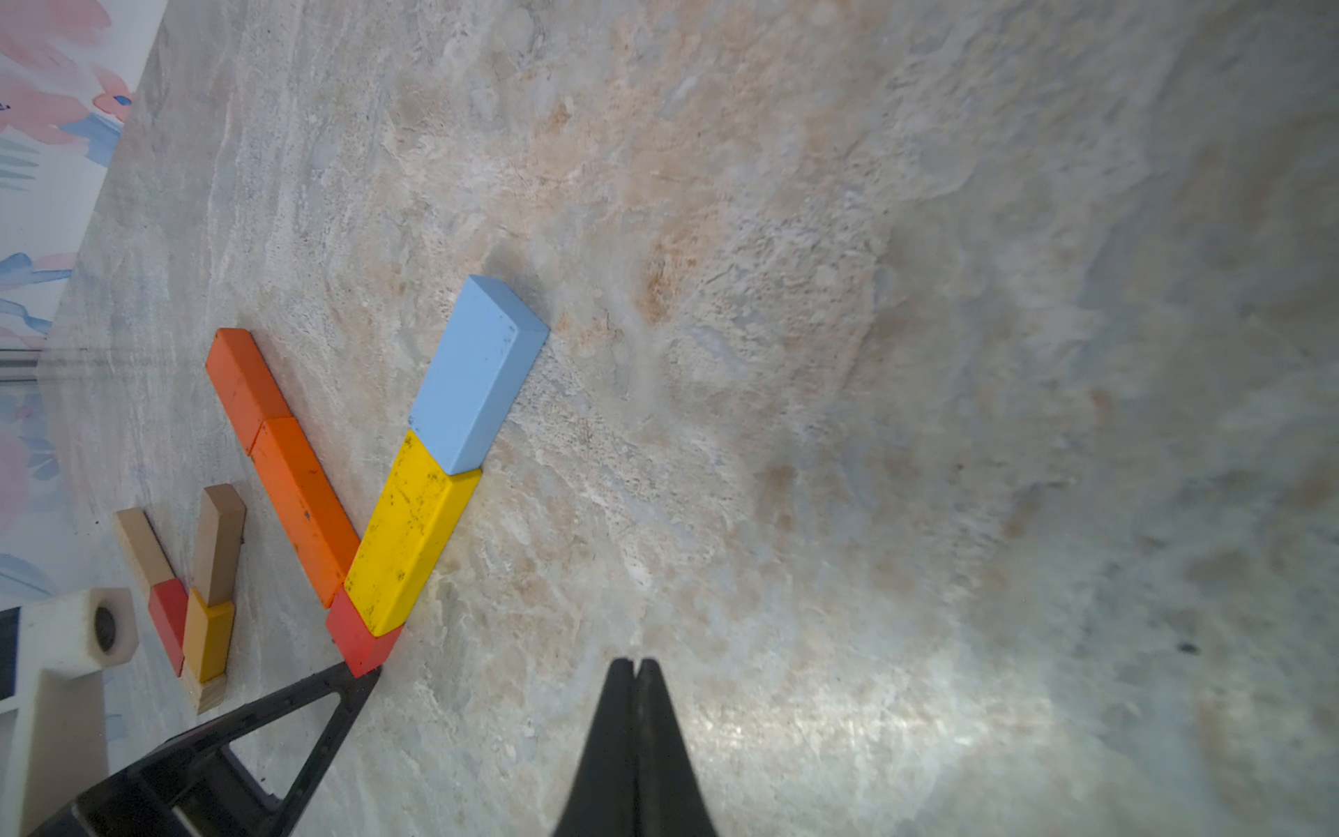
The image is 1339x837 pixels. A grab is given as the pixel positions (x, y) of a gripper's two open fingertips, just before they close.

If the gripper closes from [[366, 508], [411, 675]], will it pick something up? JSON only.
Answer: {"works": true}

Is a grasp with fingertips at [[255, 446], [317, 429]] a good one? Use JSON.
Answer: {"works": true}

